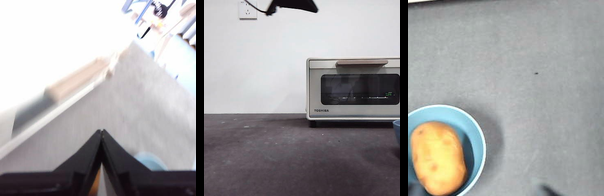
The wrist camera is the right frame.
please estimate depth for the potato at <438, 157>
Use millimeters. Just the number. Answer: 319
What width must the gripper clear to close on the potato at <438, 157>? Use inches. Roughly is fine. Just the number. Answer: 2
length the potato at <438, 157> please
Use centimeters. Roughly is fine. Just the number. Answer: 9
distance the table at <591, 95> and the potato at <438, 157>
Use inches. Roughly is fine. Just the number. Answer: 9
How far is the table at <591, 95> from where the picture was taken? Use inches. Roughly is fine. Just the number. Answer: 15
